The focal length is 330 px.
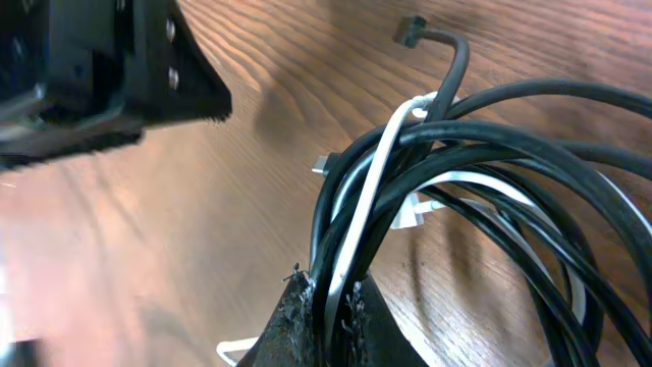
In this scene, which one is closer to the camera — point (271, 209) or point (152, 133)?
point (271, 209)

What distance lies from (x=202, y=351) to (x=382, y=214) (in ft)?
0.741

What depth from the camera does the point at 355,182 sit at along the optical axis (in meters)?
0.093

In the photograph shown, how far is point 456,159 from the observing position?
87 mm

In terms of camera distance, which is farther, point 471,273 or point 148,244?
point 148,244

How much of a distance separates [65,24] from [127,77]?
0.021 m

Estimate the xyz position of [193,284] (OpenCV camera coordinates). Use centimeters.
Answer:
(-10.7, 8.4, 27.0)

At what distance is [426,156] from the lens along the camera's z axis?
92 millimetres

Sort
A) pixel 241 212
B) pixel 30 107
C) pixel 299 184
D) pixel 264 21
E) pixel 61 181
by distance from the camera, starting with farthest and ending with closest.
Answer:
1. pixel 61 181
2. pixel 264 21
3. pixel 241 212
4. pixel 299 184
5. pixel 30 107

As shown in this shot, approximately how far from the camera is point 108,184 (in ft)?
1.286

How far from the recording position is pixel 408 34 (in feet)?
0.730

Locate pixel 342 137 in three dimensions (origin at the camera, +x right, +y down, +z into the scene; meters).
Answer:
(0.014, -0.031, 0.229)

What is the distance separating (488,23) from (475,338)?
0.574 ft

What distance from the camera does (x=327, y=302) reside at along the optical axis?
0.078 meters

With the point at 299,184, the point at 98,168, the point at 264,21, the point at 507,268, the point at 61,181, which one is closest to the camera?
the point at 507,268

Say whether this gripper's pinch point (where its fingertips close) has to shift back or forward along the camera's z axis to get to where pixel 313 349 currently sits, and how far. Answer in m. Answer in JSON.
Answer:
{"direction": "back", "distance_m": 0.036}

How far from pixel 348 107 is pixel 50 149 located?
0.551 feet

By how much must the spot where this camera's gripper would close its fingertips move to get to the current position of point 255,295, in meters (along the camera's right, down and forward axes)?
(-0.048, 0.045, 0.139)

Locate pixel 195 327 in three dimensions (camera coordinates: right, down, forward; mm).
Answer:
(-100, 114, 257)

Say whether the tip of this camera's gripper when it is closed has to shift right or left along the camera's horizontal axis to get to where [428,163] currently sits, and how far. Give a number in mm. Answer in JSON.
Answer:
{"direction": "right", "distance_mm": 28}

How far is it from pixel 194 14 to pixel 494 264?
1.324 ft

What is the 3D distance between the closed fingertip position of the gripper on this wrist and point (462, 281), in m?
0.102

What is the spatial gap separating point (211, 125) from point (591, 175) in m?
0.294

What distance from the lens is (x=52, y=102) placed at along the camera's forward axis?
97mm

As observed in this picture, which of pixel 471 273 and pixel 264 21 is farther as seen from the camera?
pixel 264 21

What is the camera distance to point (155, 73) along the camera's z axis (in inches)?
4.65

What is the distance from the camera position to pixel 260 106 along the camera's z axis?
11.15 inches
